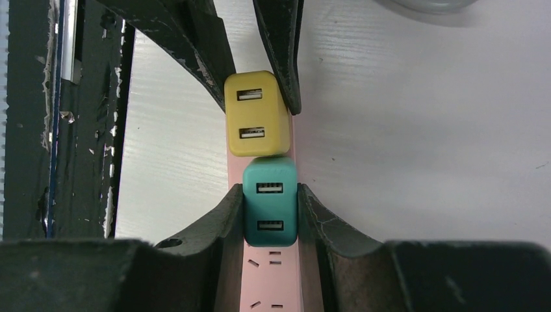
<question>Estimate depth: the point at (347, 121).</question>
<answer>Approx. 0.196 meters.</answer>
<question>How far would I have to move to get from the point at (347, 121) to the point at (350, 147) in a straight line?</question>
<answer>Approx. 0.018 meters.</answer>
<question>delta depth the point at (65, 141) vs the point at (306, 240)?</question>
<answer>Approx. 0.149 meters.</answer>
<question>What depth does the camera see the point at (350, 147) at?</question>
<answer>Approx. 0.197 meters.</answer>
